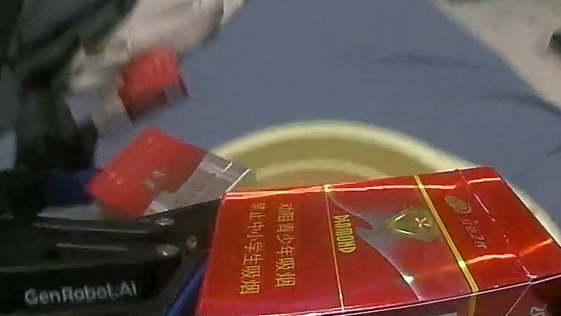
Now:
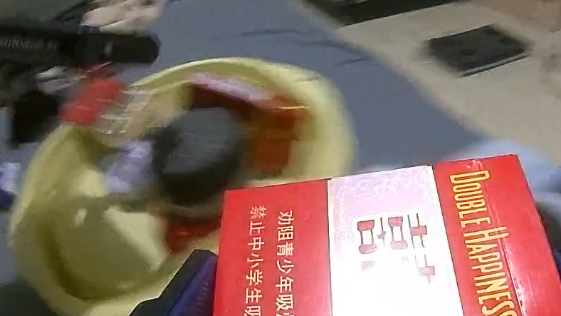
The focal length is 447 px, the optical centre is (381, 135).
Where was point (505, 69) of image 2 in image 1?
out of view
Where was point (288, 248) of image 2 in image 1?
moved
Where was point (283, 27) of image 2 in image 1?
[425, 60]
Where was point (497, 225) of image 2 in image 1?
moved
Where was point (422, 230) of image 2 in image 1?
moved
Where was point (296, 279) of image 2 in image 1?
moved
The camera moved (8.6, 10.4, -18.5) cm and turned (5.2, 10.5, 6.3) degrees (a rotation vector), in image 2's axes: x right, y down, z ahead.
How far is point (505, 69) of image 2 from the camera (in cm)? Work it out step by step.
In image 1: out of view, so can't triangulate
Depth by eye ≈ 151.5 cm
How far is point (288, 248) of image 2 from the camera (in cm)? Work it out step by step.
In image 1: it moved, so can't triangulate
Depth by eye ≈ 10.9 cm
